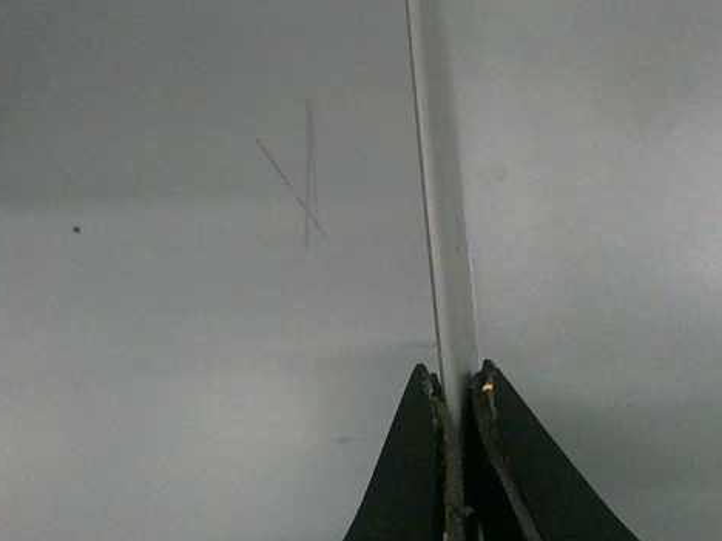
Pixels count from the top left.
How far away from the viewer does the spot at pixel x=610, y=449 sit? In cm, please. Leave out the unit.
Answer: 10.6
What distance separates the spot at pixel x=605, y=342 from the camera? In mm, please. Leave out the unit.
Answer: 108
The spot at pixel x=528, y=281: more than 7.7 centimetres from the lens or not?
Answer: yes
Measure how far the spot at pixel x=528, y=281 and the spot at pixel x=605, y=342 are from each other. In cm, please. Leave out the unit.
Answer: 1.7
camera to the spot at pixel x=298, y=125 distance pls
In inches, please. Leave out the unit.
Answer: 44.5
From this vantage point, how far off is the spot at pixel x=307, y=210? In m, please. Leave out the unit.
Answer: 0.998
